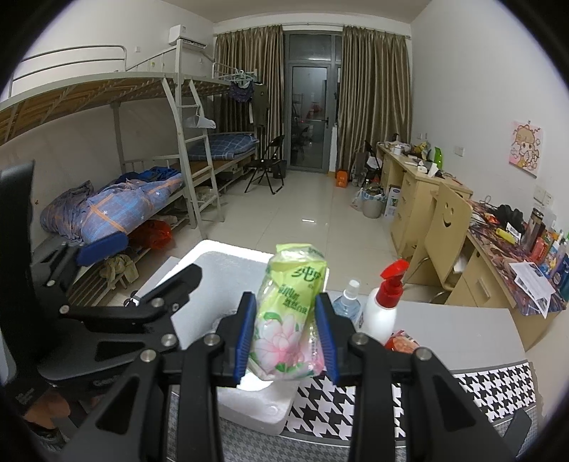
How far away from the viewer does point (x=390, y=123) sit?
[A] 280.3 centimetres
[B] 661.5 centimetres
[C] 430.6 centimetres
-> [A] 280.3 centimetres
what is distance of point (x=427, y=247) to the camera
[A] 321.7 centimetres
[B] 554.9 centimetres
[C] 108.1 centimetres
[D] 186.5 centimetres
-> [C] 108.1 centimetres
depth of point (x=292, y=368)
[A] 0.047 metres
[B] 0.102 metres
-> [B] 0.102 metres
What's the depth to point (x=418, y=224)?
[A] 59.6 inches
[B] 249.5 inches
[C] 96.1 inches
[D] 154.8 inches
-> [A] 59.6 inches
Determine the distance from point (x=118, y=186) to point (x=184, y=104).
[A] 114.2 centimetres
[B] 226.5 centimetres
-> [B] 226.5 centimetres
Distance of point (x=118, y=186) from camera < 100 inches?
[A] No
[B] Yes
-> [B] Yes
